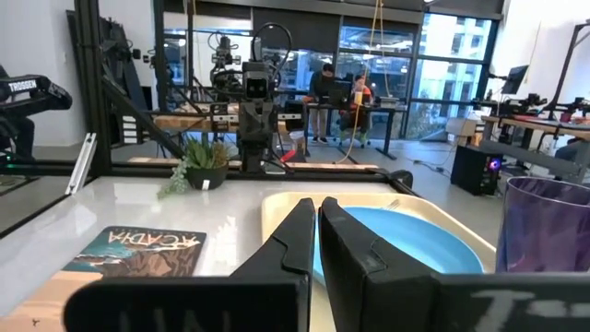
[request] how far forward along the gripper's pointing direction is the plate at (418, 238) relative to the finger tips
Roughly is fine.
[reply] approximately 32 cm
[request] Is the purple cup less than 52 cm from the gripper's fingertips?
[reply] yes
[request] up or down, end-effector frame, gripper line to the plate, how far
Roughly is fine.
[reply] down: 23 cm
